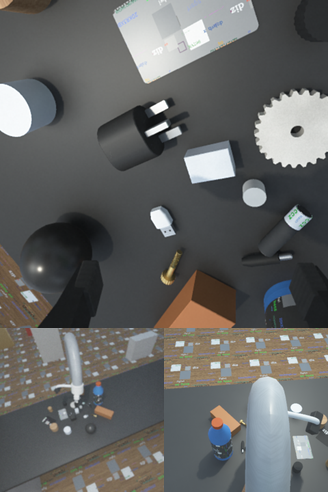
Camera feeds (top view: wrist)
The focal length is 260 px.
In this photo, of the bolt at [169, 273] and the battery at [284, 230], the one closer to the camera is the battery.
Looking through the camera, the gear at [310, 134] is about 0.17 metres away.
The image puts the USB stick at [163, 221] at a depth of 0.24 metres.
Of the plug at [264, 260] and the charger at [135, 136], the camera is farther from the plug.
The distance between the camera and the cap at [254, 192] comes out to 0.20 metres.
Looking through the camera, the block at [210, 162] is about 0.19 metres away.
